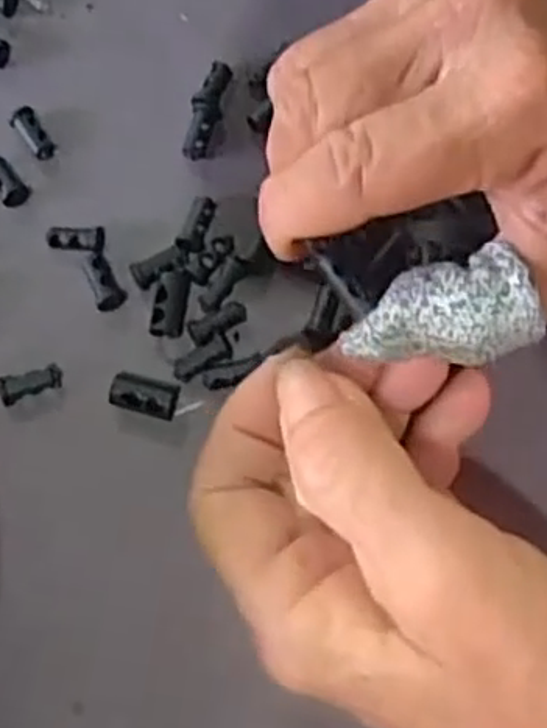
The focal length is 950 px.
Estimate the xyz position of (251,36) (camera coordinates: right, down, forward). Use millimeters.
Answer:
(-7, -104, 299)

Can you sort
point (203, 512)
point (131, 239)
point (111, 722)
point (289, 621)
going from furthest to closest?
point (131, 239) → point (111, 722) → point (203, 512) → point (289, 621)

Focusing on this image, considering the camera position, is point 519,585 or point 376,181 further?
point 376,181

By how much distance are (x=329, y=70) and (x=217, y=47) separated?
0.10m

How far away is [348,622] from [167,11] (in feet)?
0.67

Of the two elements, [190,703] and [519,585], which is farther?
[190,703]

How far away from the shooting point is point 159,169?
0.29m

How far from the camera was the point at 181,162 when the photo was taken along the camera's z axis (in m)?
0.29

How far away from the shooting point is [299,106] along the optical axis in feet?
0.69

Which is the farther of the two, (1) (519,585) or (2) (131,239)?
(2) (131,239)

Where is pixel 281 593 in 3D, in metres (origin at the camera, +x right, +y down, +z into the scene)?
(0.002, 0.048, 0.202)

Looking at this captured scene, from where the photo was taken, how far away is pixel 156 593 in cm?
25.9

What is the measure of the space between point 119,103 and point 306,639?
178 millimetres

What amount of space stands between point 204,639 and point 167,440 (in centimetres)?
5.5

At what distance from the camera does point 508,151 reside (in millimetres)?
196

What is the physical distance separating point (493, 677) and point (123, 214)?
0.17 m

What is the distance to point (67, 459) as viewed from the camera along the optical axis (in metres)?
0.26

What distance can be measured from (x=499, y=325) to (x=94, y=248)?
0.410 feet

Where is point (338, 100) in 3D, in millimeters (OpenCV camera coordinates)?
(14, -58, 206)

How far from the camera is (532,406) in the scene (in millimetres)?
268

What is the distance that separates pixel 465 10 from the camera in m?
0.20

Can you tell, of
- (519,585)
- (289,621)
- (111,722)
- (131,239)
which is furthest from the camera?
(131,239)

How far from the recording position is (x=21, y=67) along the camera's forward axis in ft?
0.97
